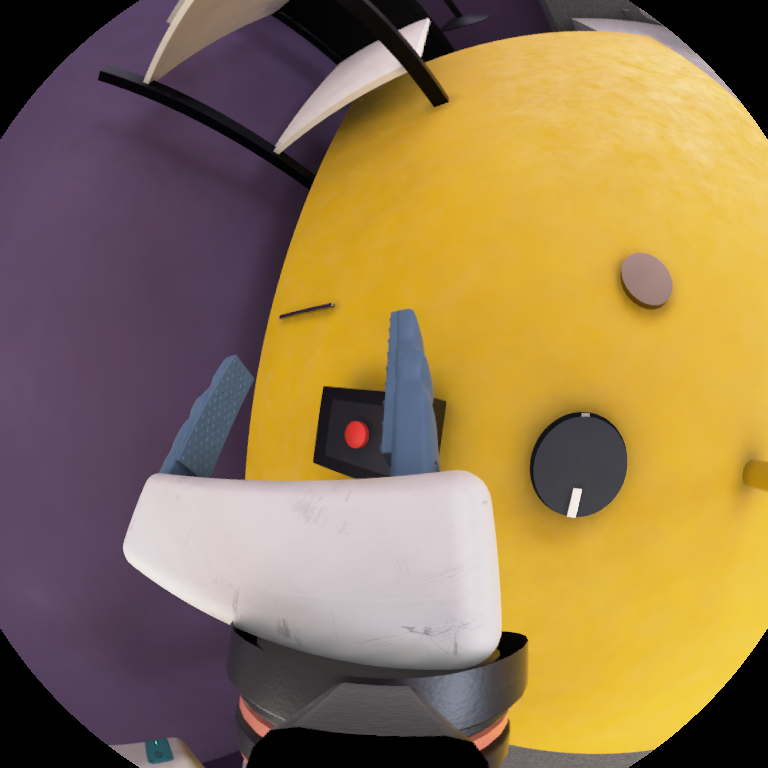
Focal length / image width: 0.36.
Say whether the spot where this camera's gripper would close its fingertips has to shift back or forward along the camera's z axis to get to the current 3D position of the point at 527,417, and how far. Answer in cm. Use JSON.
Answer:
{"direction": "forward", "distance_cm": 8.7}

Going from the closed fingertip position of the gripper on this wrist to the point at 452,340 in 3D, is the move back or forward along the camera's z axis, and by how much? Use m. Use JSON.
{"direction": "forward", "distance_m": 0.143}

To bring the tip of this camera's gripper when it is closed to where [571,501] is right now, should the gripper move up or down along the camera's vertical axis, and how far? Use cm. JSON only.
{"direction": "down", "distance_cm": 11.7}

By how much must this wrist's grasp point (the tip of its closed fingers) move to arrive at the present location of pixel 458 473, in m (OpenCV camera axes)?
(0.010, 0.045, -0.080)

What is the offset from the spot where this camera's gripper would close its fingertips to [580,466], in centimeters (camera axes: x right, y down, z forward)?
(14.6, 9.0, 3.3)

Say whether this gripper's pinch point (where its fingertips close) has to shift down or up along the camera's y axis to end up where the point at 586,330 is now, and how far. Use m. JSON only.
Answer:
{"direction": "up", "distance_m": 0.022}

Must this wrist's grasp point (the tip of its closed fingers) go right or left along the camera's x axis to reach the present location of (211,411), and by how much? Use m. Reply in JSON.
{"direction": "left", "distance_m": 0.096}

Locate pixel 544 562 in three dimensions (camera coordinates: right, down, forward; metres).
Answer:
(0.146, 0.162, 0.182)

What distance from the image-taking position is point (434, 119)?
35.2 centimetres

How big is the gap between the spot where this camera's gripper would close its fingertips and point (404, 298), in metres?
0.205

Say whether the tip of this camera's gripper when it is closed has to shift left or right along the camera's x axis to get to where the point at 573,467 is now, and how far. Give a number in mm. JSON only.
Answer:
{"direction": "right", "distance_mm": 141}

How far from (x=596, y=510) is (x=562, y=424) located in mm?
77

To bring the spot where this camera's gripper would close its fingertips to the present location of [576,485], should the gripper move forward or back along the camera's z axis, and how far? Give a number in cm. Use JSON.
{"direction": "forward", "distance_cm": 3.2}

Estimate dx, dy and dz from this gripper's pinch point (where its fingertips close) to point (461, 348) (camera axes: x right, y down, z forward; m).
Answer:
(0.073, -0.009, 0.136)

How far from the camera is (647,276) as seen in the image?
153 millimetres

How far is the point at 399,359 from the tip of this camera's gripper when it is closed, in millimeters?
40

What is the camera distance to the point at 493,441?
23.6 cm

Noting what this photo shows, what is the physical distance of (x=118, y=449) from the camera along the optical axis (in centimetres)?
45.1

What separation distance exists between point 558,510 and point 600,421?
0.252ft

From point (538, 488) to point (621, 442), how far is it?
7.7 cm
